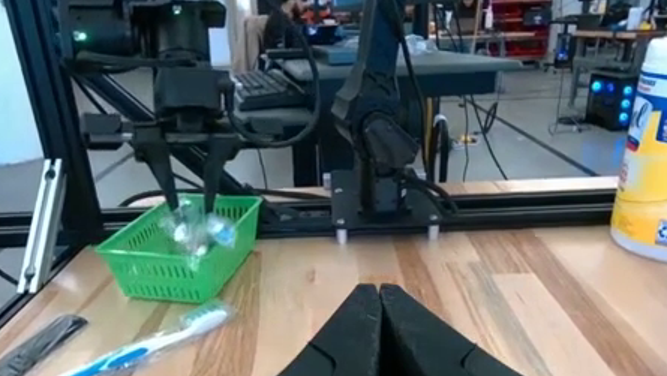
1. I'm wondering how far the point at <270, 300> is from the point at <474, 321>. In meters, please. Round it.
In the real scene, the point at <474, 321> and the point at <270, 300> are separated by 0.18 meters, point to point.
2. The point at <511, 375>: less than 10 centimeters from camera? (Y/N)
Y.
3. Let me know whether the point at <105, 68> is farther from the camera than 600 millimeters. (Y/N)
N.
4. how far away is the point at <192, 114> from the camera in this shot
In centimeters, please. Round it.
Along the camera's viewing axis, the point at <192, 114> is 44 centimeters out.
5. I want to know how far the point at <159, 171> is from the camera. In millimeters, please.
Seen from the camera, the point at <159, 171> lies at a depth of 446 millimeters.
